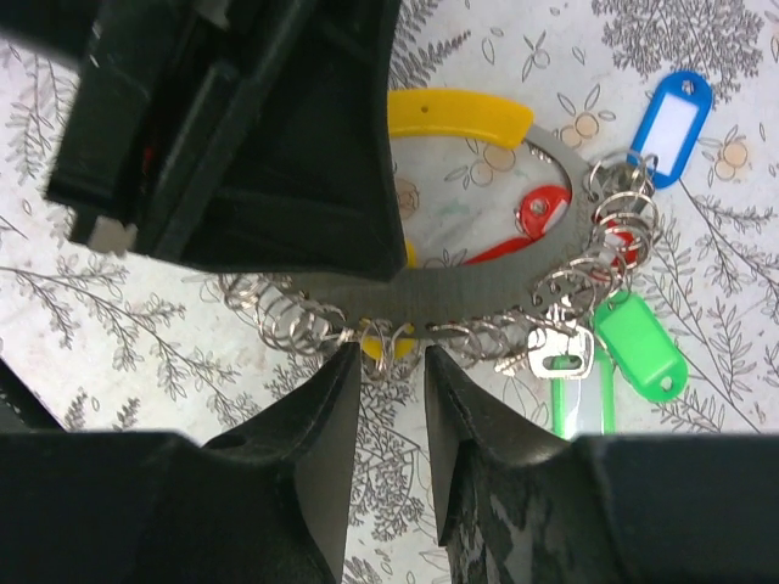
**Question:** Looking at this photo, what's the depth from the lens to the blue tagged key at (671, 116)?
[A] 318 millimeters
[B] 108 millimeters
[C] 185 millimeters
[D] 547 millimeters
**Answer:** C

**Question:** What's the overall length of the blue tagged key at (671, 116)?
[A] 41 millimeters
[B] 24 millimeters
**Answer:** A

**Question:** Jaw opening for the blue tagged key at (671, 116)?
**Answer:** 23 millimeters

